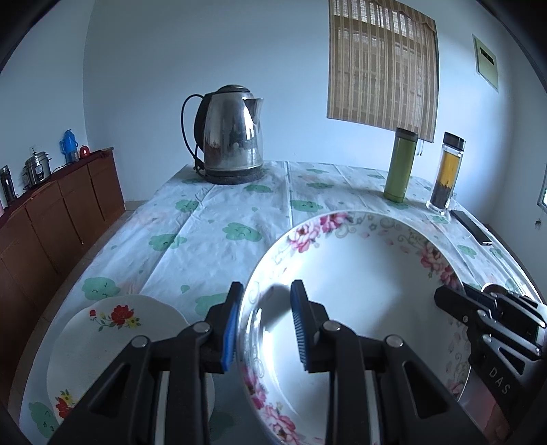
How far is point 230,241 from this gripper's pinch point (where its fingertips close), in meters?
0.183

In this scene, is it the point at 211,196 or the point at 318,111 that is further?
the point at 318,111

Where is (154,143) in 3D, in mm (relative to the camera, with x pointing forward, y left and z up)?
(1647, 1069, 855)

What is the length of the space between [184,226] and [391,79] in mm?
2037

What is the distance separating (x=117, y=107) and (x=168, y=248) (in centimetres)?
216.5

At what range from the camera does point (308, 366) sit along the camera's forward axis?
0.215 ft

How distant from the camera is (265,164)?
635 millimetres

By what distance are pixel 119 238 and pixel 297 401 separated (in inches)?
13.91

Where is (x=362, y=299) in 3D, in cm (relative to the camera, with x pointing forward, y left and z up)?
(14.0, -7.1, -4.9)

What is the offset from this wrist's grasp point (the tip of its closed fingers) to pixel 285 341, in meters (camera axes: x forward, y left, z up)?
(-0.018, -0.011, -0.029)

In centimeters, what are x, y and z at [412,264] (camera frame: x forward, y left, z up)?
(14.2, -12.1, -2.6)

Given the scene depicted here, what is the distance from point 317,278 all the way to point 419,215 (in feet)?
1.388

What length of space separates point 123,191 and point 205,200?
2.162 metres

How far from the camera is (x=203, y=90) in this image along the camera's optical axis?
138.7 centimetres

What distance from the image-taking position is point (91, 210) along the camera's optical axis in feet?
4.768

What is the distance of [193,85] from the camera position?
1.352 metres

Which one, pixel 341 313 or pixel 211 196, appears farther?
pixel 211 196

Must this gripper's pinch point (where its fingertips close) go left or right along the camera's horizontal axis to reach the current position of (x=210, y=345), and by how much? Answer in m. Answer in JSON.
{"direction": "left", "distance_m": 0.021}

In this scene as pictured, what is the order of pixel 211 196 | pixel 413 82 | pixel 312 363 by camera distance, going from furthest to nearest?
1. pixel 413 82
2. pixel 211 196
3. pixel 312 363

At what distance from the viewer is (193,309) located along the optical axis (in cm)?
20.0

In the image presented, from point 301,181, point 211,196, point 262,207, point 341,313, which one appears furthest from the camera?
point 301,181

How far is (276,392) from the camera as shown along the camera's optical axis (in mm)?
89

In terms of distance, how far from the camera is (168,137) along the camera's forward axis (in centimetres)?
161.6

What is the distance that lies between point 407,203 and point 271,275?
495 mm

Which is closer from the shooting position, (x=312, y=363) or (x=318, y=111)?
(x=312, y=363)

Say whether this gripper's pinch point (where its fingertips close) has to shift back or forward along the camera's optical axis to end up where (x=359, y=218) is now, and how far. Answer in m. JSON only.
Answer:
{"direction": "forward", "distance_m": 0.020}

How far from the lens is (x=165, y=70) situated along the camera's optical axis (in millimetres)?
1244
